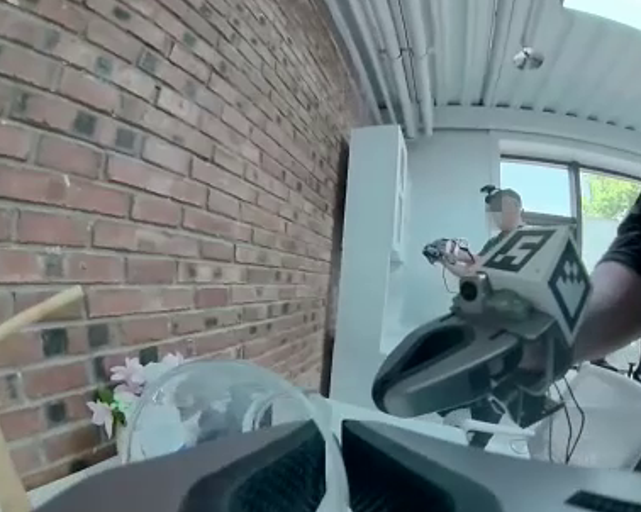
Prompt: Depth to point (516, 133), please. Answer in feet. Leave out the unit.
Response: 7.2

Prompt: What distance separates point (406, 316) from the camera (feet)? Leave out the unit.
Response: 7.6

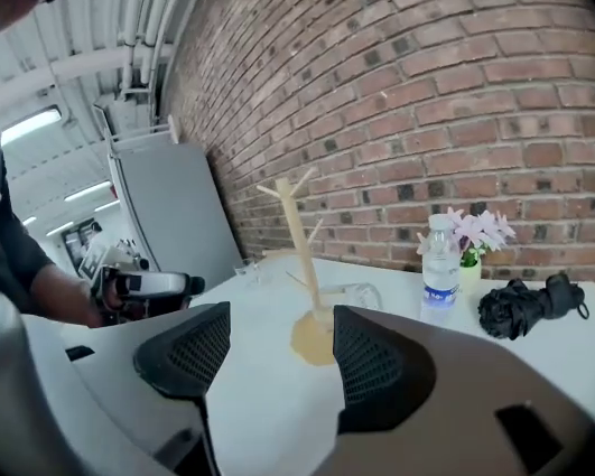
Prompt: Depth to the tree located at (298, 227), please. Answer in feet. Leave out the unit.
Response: 0.9

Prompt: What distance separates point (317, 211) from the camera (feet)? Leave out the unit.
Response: 2.0

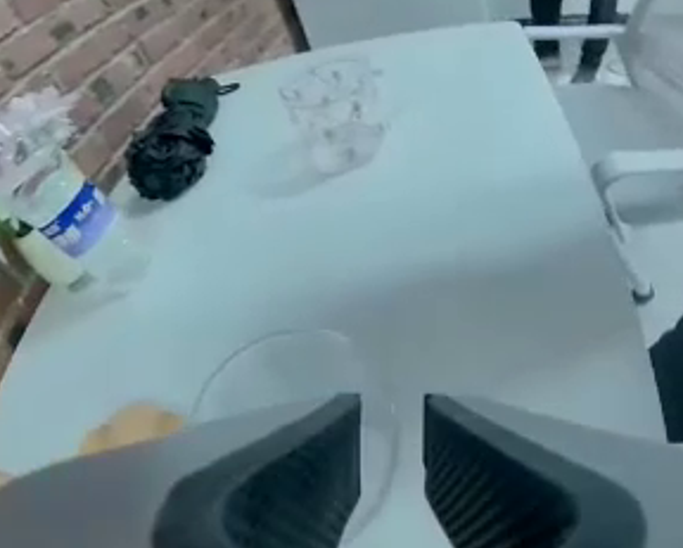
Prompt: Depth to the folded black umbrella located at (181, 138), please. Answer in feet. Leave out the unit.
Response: 1.3

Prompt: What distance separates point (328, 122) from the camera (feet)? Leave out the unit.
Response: 1.0

